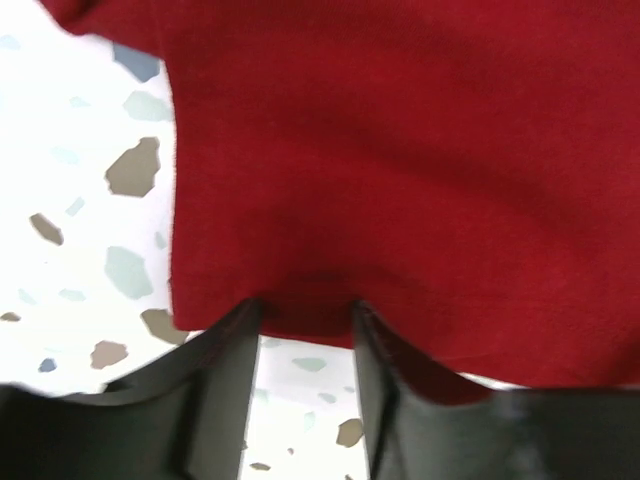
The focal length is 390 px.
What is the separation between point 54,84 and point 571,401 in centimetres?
15.3

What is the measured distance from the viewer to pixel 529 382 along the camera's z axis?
0.505 feet

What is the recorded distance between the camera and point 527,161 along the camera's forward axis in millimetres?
117

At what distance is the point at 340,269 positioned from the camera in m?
0.136

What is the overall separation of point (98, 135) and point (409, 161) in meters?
0.102

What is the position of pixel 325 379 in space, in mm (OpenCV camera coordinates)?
(0, 59, 168)

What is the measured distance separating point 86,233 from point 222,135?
6.9 centimetres

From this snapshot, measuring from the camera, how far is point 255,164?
0.123 m

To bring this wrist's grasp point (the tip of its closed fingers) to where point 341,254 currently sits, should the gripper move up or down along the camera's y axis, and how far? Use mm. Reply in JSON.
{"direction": "up", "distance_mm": 21}

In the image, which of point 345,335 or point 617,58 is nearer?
point 617,58

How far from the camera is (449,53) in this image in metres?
0.106

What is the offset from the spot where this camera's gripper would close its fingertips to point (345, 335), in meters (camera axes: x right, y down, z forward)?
(0.016, 0.011, 0.003)

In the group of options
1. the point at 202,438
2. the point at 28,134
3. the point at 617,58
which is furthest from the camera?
the point at 28,134

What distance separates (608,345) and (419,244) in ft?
0.272

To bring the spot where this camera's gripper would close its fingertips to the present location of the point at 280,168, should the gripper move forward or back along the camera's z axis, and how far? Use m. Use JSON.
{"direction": "back", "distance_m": 0.025}

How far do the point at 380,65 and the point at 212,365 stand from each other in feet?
0.292

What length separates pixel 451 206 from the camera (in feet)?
0.408

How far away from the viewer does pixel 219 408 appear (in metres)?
0.085

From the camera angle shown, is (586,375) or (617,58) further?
(586,375)

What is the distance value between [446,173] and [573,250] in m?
0.052

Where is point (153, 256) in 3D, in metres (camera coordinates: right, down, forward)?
(-0.066, 0.005, 0.147)

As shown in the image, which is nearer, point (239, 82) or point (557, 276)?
point (239, 82)

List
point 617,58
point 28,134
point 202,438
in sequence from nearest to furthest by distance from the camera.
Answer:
1. point 202,438
2. point 617,58
3. point 28,134

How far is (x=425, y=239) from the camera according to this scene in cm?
12.9

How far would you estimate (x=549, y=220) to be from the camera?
12.5 centimetres

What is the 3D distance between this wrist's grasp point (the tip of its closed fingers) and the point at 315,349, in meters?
0.023

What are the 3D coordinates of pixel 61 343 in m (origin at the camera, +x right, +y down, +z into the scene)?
(-0.116, 0.044, 0.169)
